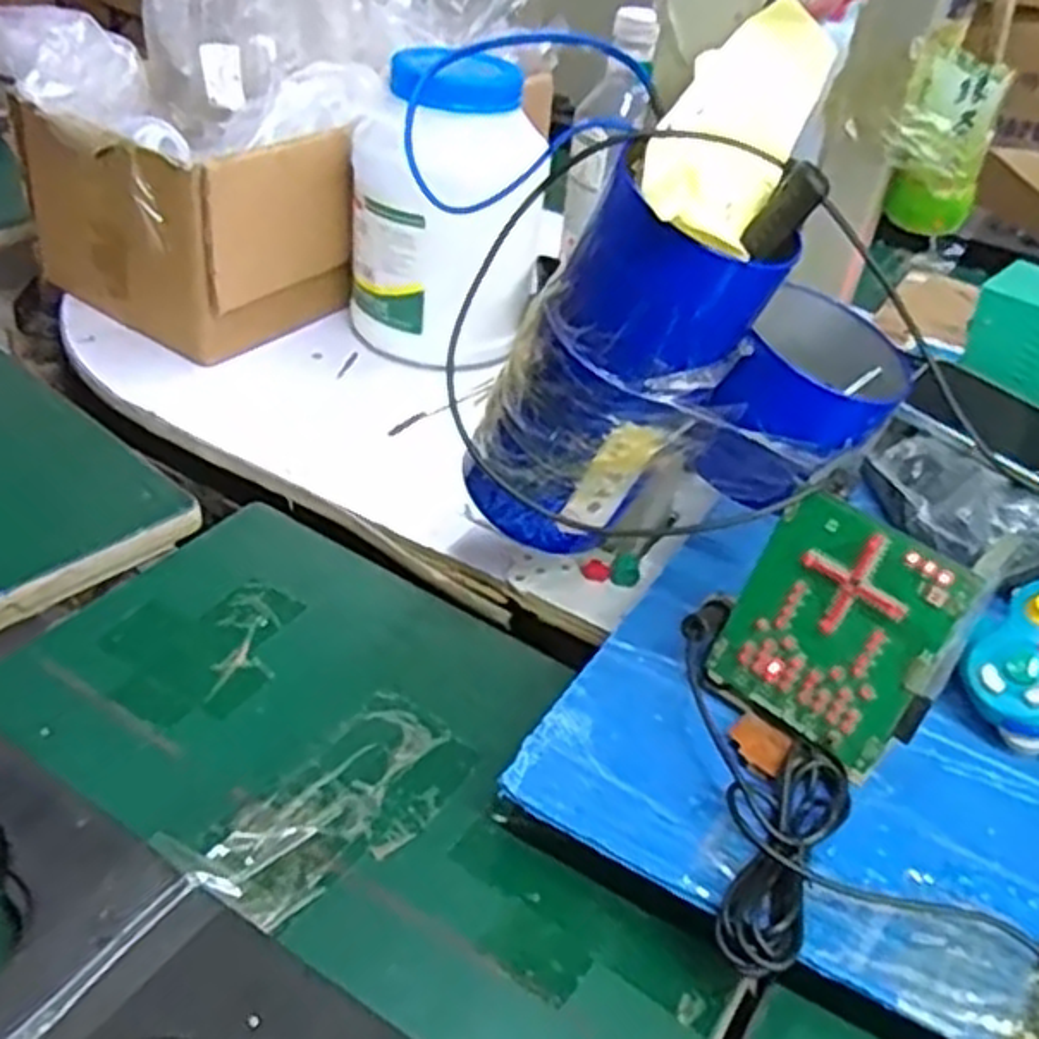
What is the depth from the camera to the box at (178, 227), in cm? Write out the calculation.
Edges: (35, 227), (350, 227)
True span across the view: about 25.4 cm
Span in the image = 350 - 35 = 315 px
Focal length: about 1000 px
Distance = focal length * true span / span in the image = 1000 * 25.4 / 315 = 80.6 cm
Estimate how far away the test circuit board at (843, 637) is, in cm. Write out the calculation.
Edges: (902, 533), (794, 731)
True span across the view: about 10.2 cm
Span in the image = sqrt((902 - 794)^2 + (731 - 533)^2) = 226 px
Distance = focal length * true span / span in the image = 1000 * 10.2 / 226 = 45.1 cm
